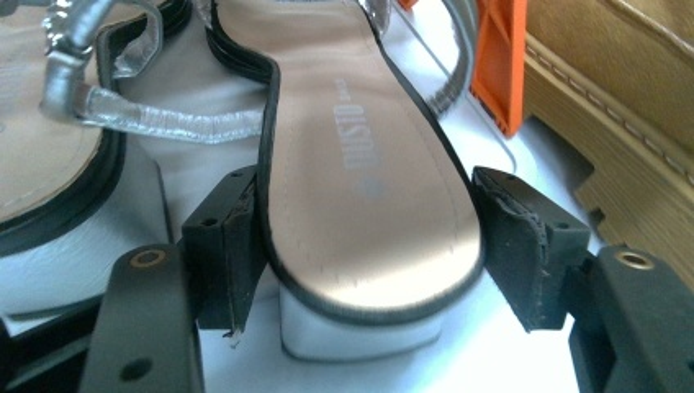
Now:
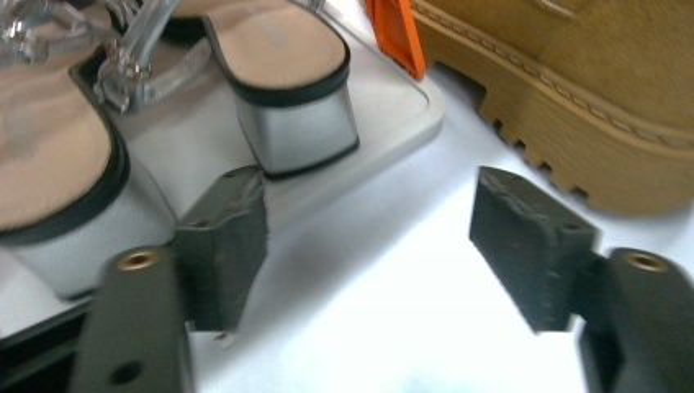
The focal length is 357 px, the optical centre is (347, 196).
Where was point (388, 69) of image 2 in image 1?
[472, 113]
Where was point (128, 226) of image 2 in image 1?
[102, 246]
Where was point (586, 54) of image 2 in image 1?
out of view
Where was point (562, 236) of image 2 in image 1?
on the gripper
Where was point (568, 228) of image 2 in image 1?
on the gripper
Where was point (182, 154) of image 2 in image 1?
[205, 157]
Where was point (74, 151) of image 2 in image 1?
[53, 138]
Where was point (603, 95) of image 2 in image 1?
out of view
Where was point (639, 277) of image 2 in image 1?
on the gripper
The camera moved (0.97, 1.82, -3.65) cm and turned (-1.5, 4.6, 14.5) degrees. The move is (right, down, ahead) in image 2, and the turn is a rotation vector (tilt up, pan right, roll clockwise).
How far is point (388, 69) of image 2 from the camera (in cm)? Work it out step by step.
Match in image 1: (472, 113)
Lens distortion: small
With the camera's turn undone = (472, 113) rotated by (1.5, -4.6, -14.5) degrees = (416, 80)
Parallax in x = 416 - 388 = 28 px
Pixels from centre = 416 - 347 = 69 px
Depth = (focal length · move right - pixels from centre · move ahead) / parallax = (357 · 0.97 - 69 · (-3.65)) / 28 = (346.29 - (-251.85)) / 28 = 598.14 / 28 = 21.4 cm
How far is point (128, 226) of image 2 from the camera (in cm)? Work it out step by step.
Match in image 1: (102, 246)
Lens distortion: small
With the camera's turn undone = (102, 246) rotated by (1.5, -4.6, -14.5) degrees = (80, 306)
Parallax in y = 306 - 226 = 80 px
Pixels from centre = 306 - 196 = 110 px
Depth = (focal length · move down - pixels from centre · move ahead) / parallax = (357 · 1.82 - 110 · (-3.65)) / 80 = (649.74 - (-401.5)) / 80 = 1051.24 / 80 = 13.1 cm
